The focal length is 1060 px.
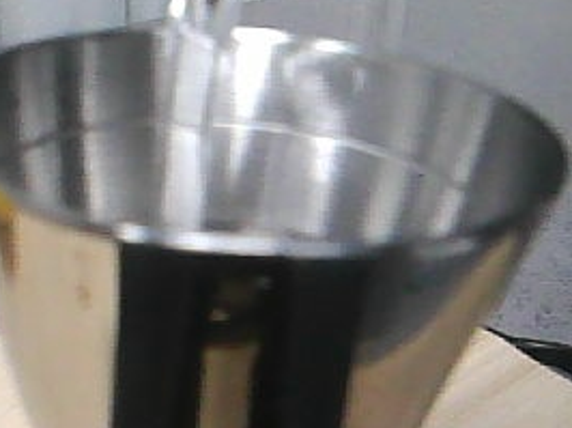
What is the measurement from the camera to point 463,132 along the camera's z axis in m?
0.10

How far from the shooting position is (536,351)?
0.35 m

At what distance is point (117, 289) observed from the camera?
0.06m

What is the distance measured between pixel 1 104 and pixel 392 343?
0.04m

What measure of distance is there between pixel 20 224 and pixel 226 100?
1.71 inches

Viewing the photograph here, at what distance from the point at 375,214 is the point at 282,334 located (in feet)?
0.13

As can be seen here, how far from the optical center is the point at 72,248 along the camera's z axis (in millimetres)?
63

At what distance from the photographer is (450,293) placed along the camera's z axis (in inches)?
2.65

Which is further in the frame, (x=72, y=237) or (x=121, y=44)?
(x=121, y=44)

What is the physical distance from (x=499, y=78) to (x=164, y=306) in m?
0.63

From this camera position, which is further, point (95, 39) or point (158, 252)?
point (95, 39)

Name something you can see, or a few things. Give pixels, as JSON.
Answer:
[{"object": "steel jigger", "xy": [250, 241]}]

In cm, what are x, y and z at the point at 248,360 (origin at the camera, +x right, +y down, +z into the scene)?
(-0.2, 0.9, 6.5)

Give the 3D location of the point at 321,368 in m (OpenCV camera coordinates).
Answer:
(0.002, 0.010, 0.067)

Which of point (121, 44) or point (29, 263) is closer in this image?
point (29, 263)

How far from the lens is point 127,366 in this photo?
6.7 centimetres

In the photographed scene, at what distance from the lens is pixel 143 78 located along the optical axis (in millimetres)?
104

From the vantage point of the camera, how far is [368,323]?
65mm
